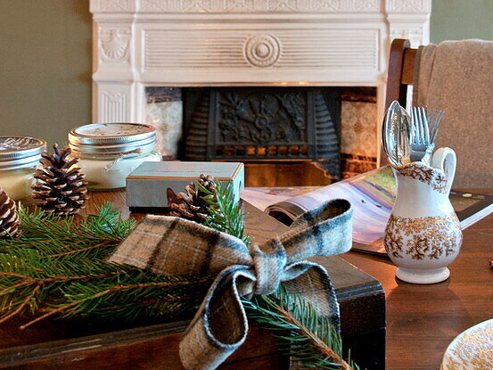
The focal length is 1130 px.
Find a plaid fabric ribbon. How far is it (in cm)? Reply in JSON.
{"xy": [248, 282], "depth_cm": 89.3}
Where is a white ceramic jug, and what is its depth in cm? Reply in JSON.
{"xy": [424, 220], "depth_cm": 125.9}
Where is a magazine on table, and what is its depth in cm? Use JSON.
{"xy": [364, 204], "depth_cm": 154.6}
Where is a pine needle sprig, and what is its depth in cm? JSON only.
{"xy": [306, 335], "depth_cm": 92.2}
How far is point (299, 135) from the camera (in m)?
3.49
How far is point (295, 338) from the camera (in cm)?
92.1
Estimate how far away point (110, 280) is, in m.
0.94
